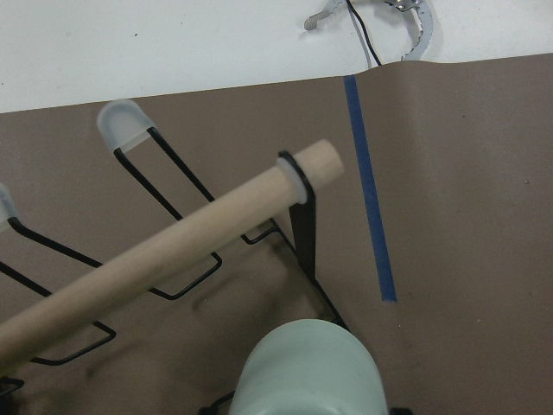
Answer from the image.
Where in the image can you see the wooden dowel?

x=174, y=243

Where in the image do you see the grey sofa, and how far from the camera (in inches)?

Not in frame

